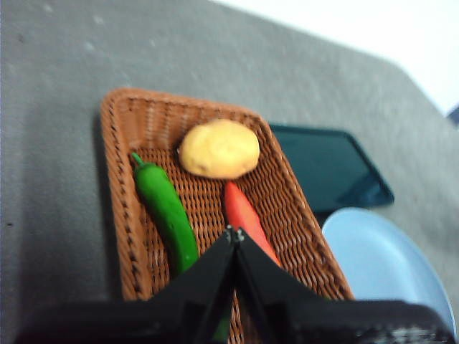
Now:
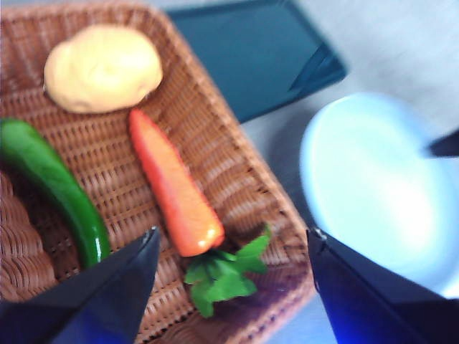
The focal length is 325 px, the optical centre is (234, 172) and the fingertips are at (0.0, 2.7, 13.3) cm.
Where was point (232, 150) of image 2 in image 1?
[305, 228]
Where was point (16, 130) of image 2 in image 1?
[157, 172]
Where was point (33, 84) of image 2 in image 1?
[164, 148]
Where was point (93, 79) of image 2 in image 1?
[217, 151]
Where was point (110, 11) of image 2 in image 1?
[232, 113]
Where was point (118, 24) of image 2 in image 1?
[236, 122]
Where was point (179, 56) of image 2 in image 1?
[275, 151]
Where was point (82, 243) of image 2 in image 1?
[182, 266]
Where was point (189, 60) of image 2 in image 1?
[281, 156]
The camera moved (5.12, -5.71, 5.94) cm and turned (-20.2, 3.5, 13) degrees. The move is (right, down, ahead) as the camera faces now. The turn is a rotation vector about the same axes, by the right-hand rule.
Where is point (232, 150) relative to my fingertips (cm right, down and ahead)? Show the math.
In image 1: (305, 228)
Lens distortion: small
With the camera's turn undone = (305, 228) rotated by (20.2, -3.5, -13) degrees = (283, 98)
Disparity in y = 98 - 150 = -52 px
Pixels from centre = 98 - 172 = -74 px
Depth = (focal length × move down - pixels from centre × move ahead) / disparity = (325 × (-5.71) - (-74) × 5.94) / (-52) = (-1855.75 - (-439.56)) / (-52) = -1416.19 / (-52) = 27.2 cm
Right of the camera = (x - centre x) × depth / focal length = (232 - 234) × 27.2 / 325 = -0.2 cm
Down from the camera = (y - centre y) × depth / focal length = (150 - 172) × 27.2 / 325 = -1.8 cm
From the fingertips = (right, down, depth) - fingertips = (-0.2, -1.8, 27.2) - (0.0, 2.7, 13.3) = (-0.2, -4.5, 13.9) cm
Would closing now pinch that exact spot? no
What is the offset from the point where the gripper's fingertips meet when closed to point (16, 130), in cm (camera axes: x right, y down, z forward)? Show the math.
In image 1: (157, 172)
Lens distortion: small
With the camera's turn undone = (157, 172) rotated by (20.2, -3.5, -13) degrees = (119, 74)
Disparity in x = 119 - 16 = 103 px
Pixels from centre = 119 - 234 = -115 px
Depth = (focal length × move right - pixels from centre × move ahead) / disparity = (325 × 5.12 - (-115) × 5.94) / 103 = (1664 - (-683.1)) / 103 = 2347.1 / 103 = 22.8 cm
Right of the camera = (x - centre x) × depth / focal length = (16 - 234) × 22.8 / 325 = -15.3 cm
Down from the camera = (y - centre y) × depth / focal length = (130 - 172) × 22.8 / 325 = -2.9 cm
From the fingertips = (right, down, depth) - fingertips = (-15.3, -2.9, 22.8) - (0.0, 2.7, 13.3) = (-15.3, -5.6, 9.5) cm
Would closing now pinch that exact spot? no
